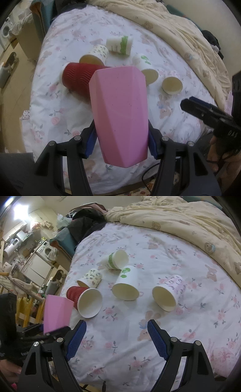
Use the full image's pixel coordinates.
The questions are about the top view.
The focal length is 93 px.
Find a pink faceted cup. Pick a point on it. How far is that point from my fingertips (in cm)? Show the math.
Where the fingertips would meet: at (120, 121), depth: about 13.1 cm
Pink faceted cup: at (120, 114), depth: about 7.6 cm
Forward = object depth - fingertip depth = 7.6 - 13.1 = -5.5 cm
Right of the fingertips: about 0.0 cm
Down from the fingertips: about -2.0 cm
Straight-line distance = sqrt(forward^2 + right^2 + down^2) = sqrt((-5.5)^2 + 0.0^2 + (-2.0)^2) = 5.9 cm
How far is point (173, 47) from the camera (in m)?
0.405
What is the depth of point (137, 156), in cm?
7.5
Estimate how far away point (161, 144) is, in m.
0.070
